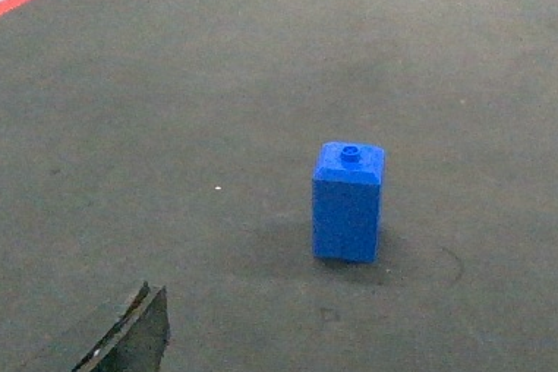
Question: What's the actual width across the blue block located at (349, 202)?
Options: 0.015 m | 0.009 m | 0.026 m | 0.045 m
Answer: 0.045 m

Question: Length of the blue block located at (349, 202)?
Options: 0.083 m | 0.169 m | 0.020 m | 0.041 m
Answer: 0.083 m

